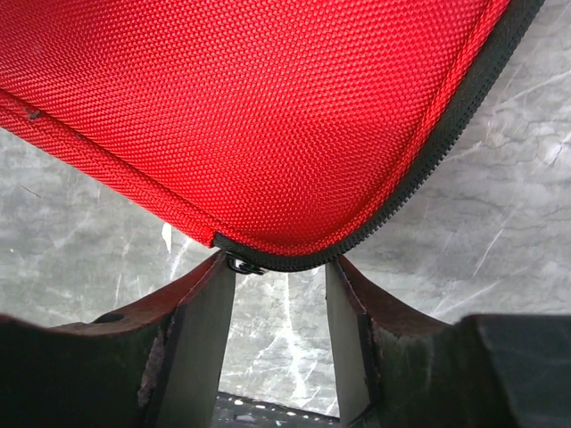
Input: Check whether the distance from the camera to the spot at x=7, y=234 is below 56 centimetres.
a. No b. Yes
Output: b. Yes
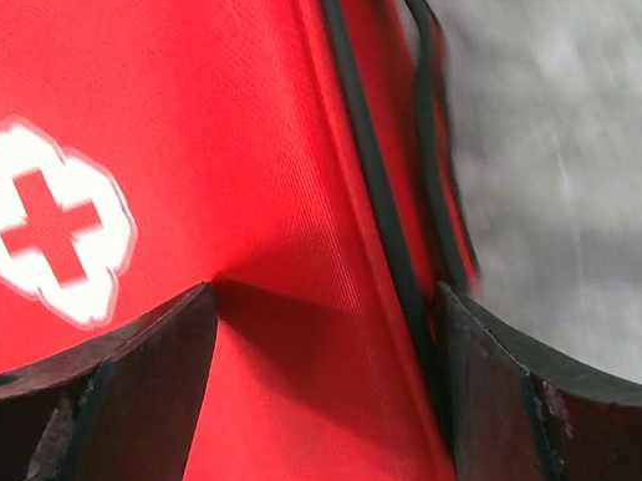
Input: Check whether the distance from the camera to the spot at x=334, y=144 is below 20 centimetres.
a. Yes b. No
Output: a. Yes
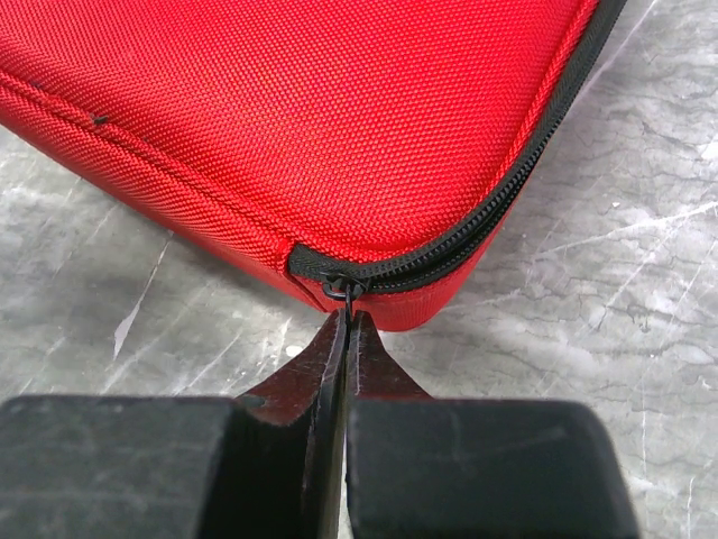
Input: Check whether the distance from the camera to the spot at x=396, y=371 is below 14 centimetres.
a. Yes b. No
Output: a. Yes
